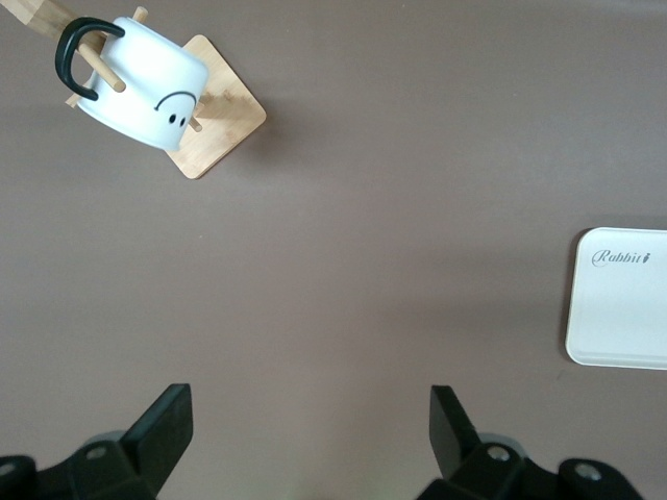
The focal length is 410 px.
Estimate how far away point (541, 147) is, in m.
0.61
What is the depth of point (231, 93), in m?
0.61
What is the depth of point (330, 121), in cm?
62.2
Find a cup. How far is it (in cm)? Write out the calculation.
Position in the image: (165, 78)
Edge pixels: (104, 123), (150, 30)
Apparent size = sqrt((150 - 104)^2 + (123 - 30)^2) = 104 px
True size ≈ 8.6 cm
Depth = focal length * true size / apparent size = 410 * 8.6 / 104 = 33.9 cm
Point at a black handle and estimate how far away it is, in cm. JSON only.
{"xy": [79, 26], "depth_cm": 30.8}
